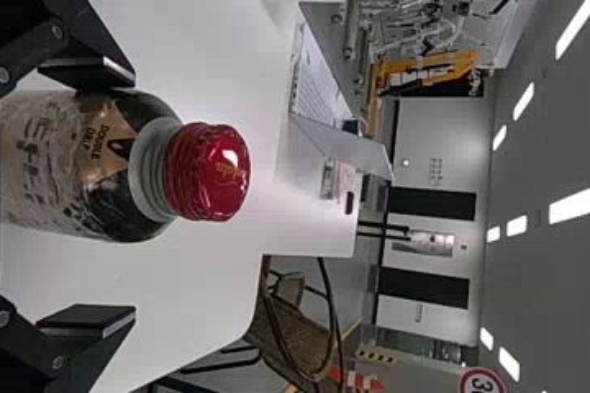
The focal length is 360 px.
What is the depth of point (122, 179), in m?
0.13
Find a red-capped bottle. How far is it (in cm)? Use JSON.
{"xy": [112, 169], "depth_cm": 12.5}
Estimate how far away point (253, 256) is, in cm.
47.1
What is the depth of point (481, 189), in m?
8.03
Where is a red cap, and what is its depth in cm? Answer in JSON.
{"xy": [208, 159], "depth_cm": 12.4}
